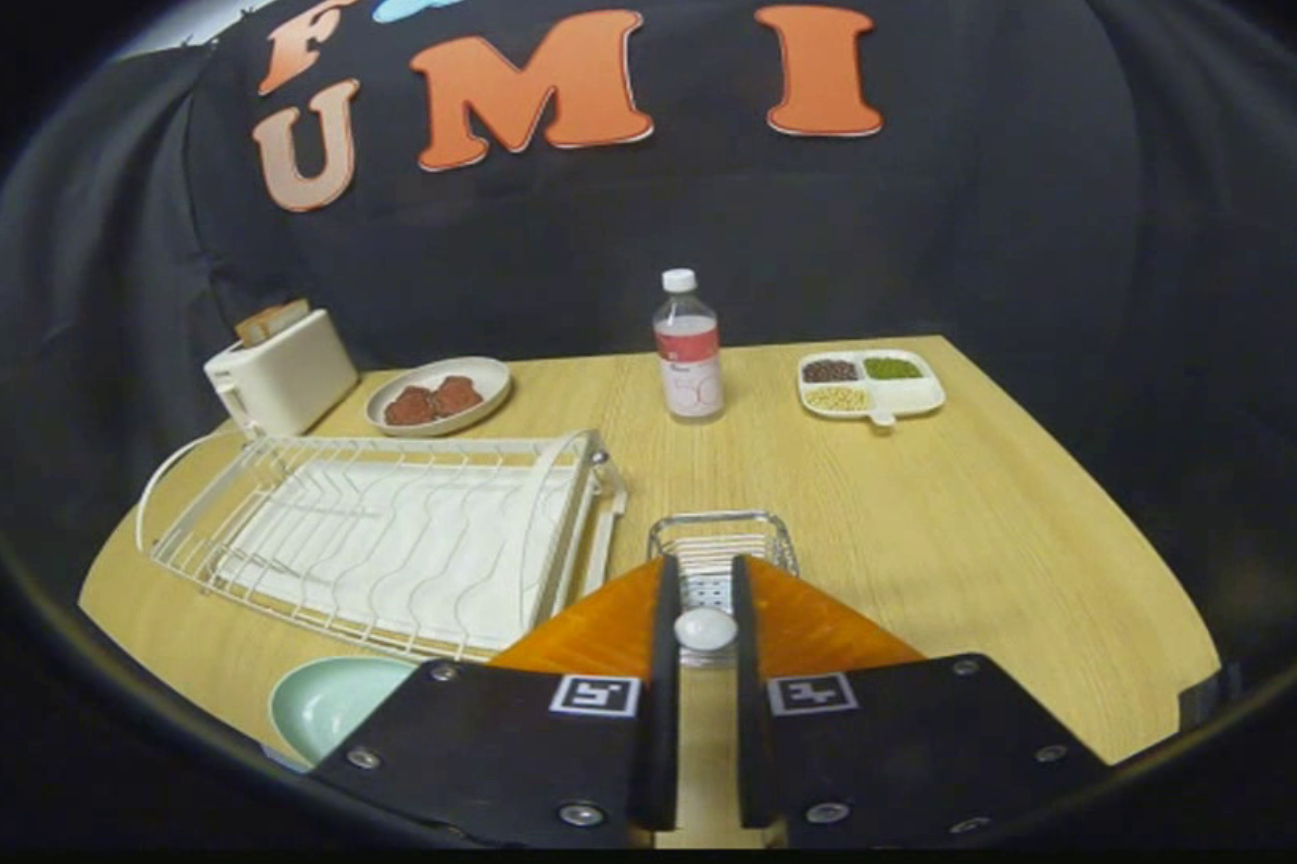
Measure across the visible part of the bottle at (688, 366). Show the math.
Actual size ~ 16.4 cm
Edge pixels: (681, 268), (693, 420)
Size in pixels = sqrt((693 - 681)**2 + (420 - 268)**2) = 152 px
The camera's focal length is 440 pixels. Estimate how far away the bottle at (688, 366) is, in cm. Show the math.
Distance from the camera = focal length * actual size / size in pixels = 440 * 16.4 / 152 = 47.5 cm
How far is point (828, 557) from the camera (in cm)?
31.3
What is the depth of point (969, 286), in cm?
63.9
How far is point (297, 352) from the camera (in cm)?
49.4
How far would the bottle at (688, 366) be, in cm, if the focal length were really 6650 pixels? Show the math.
Distance from the camera = focal length * actual size / size in pixels = 6650 * 16.4 / 152 = 717.5 cm
